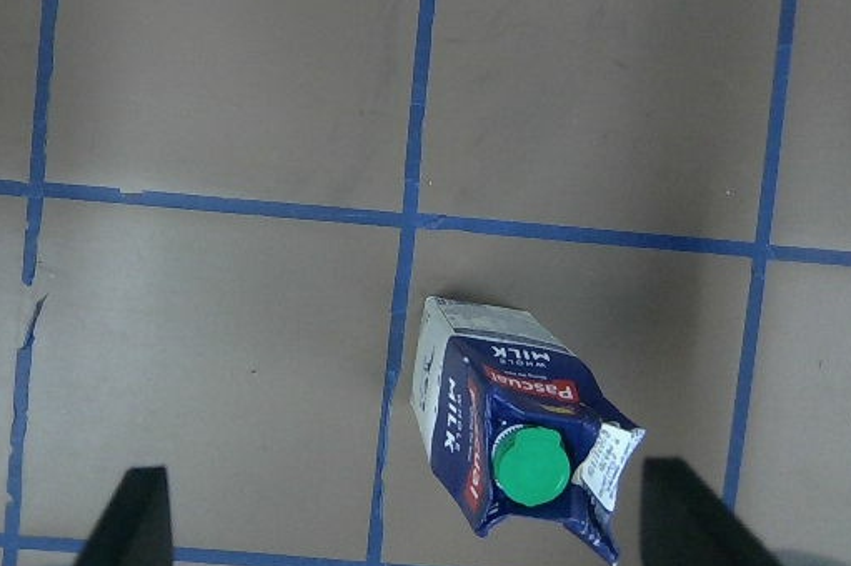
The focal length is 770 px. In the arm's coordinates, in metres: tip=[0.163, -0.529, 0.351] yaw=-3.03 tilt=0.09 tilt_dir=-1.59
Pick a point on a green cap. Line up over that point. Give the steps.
Green cap: at (530, 461)
Where the gripper would land: (357, 287)
Error right in the picture ≈ 0.067 m
Error up in the picture ≈ -0.053 m
Picture right, in the arm's axes = (cos(yaw), sin(yaw)) = (cos(-3.03), sin(-3.03)) = (-0.994, -0.111)
Picture up, in the arm's axes = (-sin(yaw), cos(yaw)) = (0.111, -0.994)
Move = error right * picture right + error up * picture up = 0.067 * (-0.994, -0.111) + (-0.053) * (0.111, -0.994) = (-0.072, 0.045) m
Target = tip + move = (0.163, -0.529) + (-0.072, 0.045) = (0.091, -0.484) m
Length of the move = sqrt((-0.072)^2 + 0.045^2) = 0.085 m
Lined up to begin with (within 0.02 m)? 0.085 >= 0.02, so no
